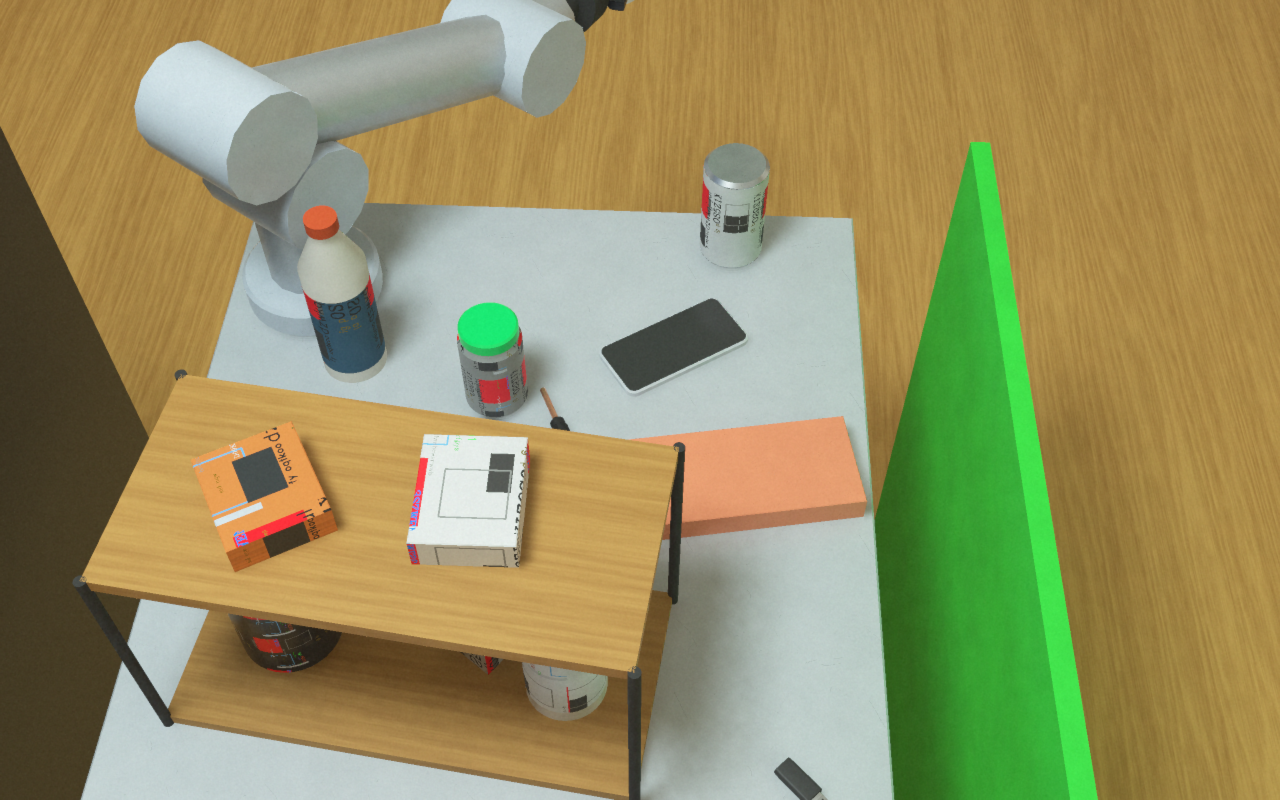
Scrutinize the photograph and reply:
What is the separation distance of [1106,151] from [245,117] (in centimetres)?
186.7

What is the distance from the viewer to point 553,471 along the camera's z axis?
3.336 feet

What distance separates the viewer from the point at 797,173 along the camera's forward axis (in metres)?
2.53

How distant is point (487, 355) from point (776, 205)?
1.31 m

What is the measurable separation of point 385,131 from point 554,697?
1.72m

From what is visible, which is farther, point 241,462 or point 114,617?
point 114,617

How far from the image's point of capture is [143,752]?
112.7 cm

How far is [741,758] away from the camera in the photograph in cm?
112.5

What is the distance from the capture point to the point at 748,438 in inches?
50.67

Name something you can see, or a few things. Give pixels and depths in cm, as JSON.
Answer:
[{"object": "bottle", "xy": [340, 299], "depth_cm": 126.5}, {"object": "can", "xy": [733, 205], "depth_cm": 137.8}]

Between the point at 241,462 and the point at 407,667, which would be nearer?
the point at 241,462

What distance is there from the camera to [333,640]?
1.16 meters

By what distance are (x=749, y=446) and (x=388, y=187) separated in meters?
1.41

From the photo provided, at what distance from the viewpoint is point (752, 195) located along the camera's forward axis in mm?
1371

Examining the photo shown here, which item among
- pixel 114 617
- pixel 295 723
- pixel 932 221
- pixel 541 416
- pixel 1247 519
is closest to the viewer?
pixel 295 723

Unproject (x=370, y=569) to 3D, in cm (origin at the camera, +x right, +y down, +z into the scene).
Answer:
(-18.9, 11.9, 96.6)

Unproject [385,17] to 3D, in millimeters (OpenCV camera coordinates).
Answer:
(-517, -776, 2801)

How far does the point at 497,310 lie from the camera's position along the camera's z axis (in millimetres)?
1275
